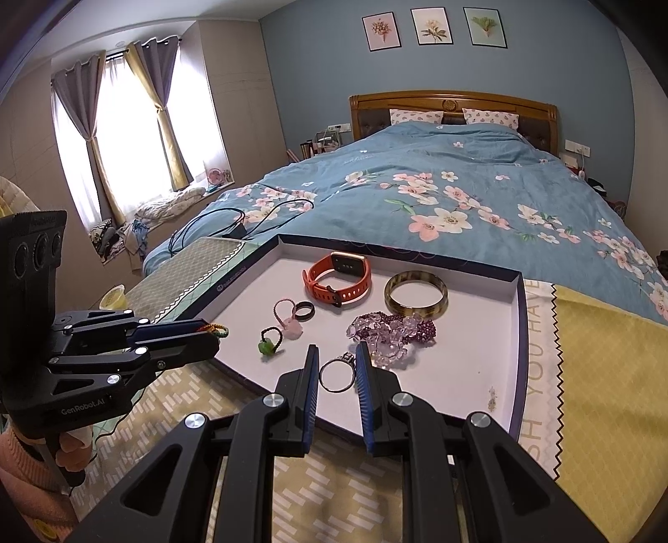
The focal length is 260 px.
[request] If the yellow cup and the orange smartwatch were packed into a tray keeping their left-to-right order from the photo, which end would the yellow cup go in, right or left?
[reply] left
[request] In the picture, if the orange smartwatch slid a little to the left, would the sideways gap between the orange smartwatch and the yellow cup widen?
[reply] no
